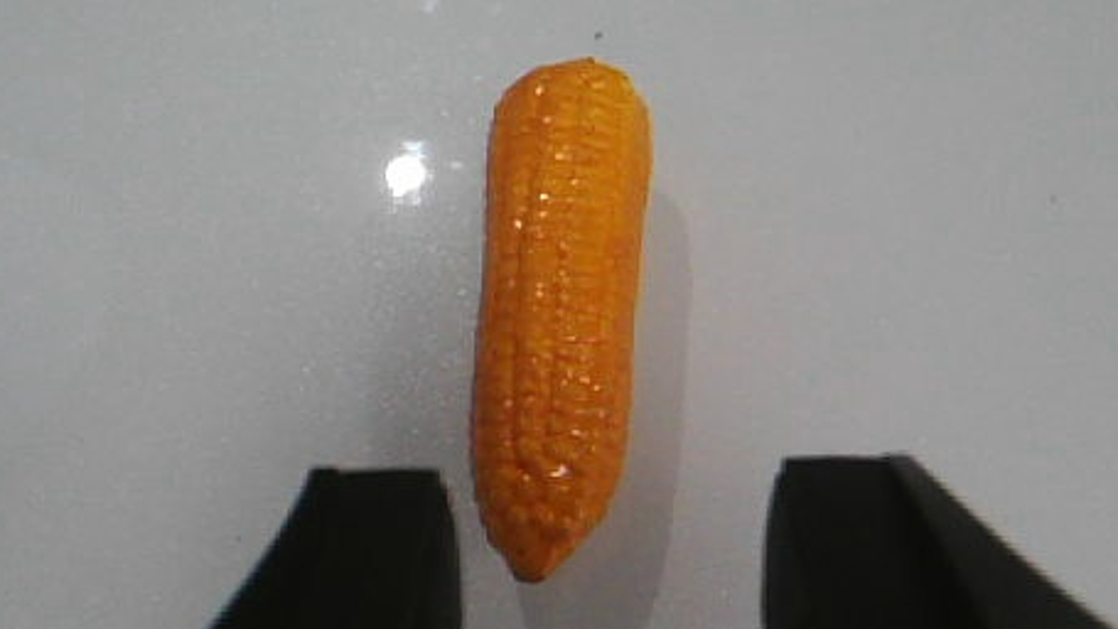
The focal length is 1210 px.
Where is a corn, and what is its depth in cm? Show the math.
Location: (571, 128)
Opposite edges: (534, 581), (577, 60)
Apparent size = √((577 - 534)² + (581 - 60)²) = 523 px
True size ≈ 13.5 cm
Depth = focal length · true size / apparent size = 1210 · 13.5 / 523 = 31.2 cm
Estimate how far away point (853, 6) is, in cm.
38.1
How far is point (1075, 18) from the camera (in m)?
0.375
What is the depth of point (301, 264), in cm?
35.0
